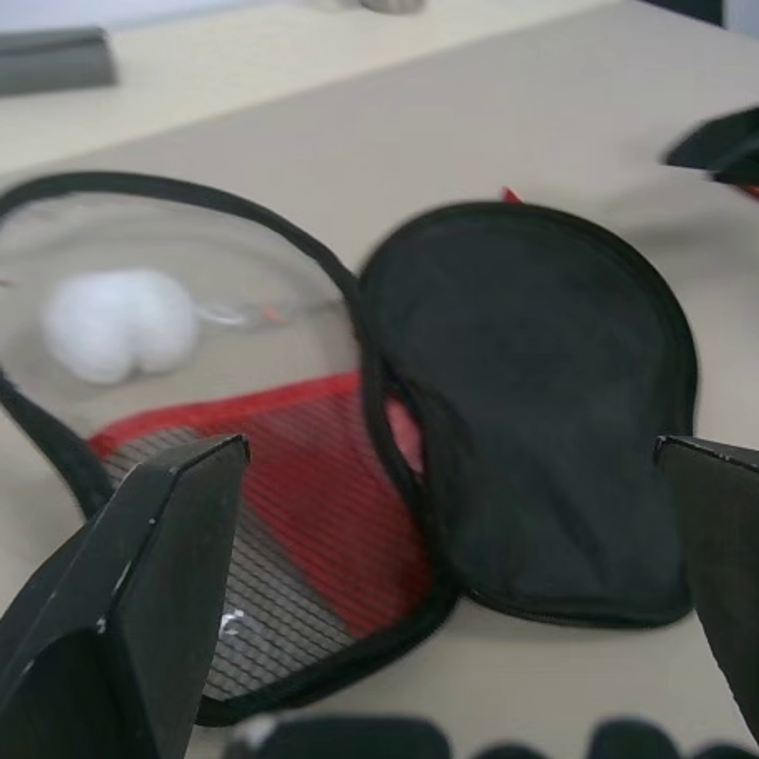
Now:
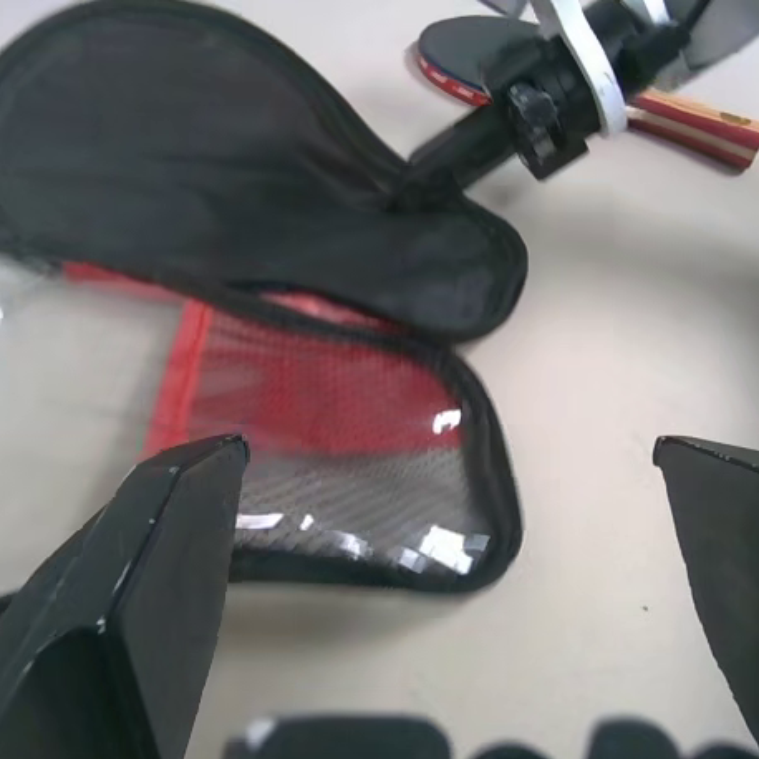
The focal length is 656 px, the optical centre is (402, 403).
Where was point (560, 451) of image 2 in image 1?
out of view
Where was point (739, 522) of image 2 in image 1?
on the gripper
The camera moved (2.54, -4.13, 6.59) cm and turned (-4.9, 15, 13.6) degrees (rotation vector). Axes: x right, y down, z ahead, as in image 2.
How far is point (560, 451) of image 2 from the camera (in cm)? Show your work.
In image 1: out of view, so can't triangulate
Depth by eye ~ 26.8 cm
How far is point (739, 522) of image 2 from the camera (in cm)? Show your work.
In image 1: it moves with the camera, so can't triangulate
Depth by eye ~ 8.0 cm
